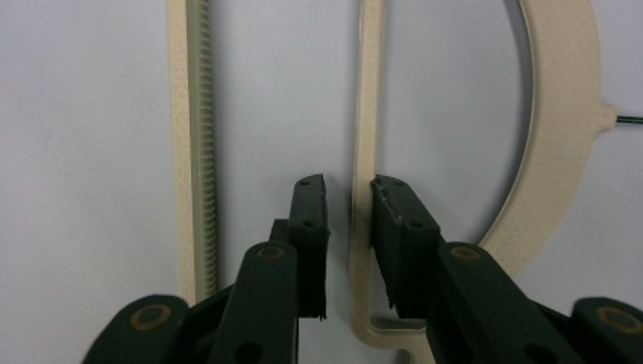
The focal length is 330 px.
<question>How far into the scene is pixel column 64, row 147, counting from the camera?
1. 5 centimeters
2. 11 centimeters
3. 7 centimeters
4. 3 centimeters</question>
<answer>2</answer>
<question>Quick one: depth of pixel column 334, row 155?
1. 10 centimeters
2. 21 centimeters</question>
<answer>1</answer>
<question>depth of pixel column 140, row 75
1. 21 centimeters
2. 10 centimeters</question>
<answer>2</answer>
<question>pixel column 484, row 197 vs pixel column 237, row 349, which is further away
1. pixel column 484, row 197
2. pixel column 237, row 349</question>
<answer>1</answer>
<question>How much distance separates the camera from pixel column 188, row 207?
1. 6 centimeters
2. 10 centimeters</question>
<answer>2</answer>
